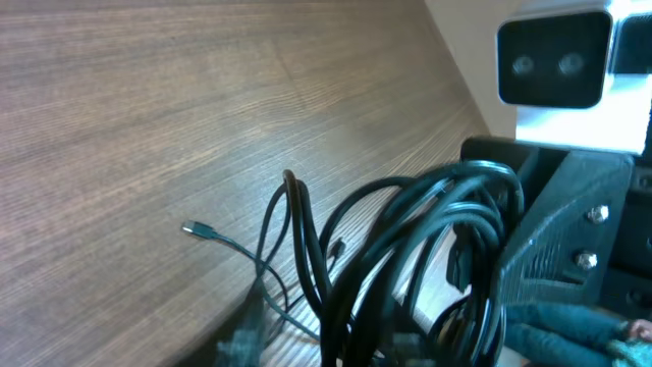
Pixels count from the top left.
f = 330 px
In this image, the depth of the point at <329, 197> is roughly 382mm.
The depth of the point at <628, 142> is 142mm.
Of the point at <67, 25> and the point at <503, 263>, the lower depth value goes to the point at <503, 263>.
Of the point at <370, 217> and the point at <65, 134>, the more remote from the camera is the point at <370, 217>.
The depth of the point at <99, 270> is 227mm.
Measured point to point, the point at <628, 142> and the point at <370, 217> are 291mm apart.
